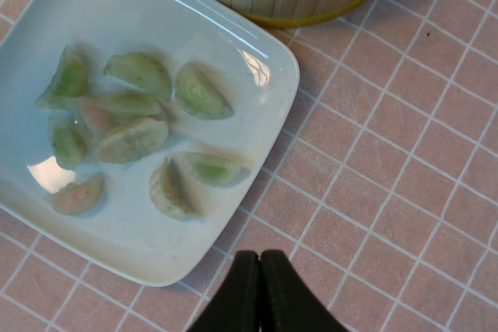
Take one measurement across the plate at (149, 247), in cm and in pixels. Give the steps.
Actual size ≈ 24.3 cm
Opposite edges: (4, 40), (247, 190)
Size in the image = sqrt((247 - 4)^2 + (190 - 40)^2) = 286 px
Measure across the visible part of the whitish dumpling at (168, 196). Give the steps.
Actual size ≈ 4.6 cm
Opposite edges: (154, 171), (182, 220)
Size in the image = sqrt((182 - 154)^2 + (220 - 171)^2) = 56 px
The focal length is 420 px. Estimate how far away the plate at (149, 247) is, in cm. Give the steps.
Depth = focal length * actual size / size in the image = 420 * 24.3 / 286 = 35.7 cm
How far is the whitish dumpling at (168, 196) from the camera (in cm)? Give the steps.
Depth = focal length * actual size / size in the image = 420 * 4.6 / 56 = 34.5 cm
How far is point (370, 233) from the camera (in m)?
0.360
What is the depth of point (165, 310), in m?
0.350
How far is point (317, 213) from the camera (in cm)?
36.1
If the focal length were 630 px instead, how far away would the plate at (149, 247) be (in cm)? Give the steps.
Depth = focal length * actual size / size in the image = 630 * 24.3 / 286 = 53.5 cm
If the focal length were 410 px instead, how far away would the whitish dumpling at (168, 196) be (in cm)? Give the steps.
Depth = focal length * actual size / size in the image = 410 * 4.6 / 56 = 33.7 cm
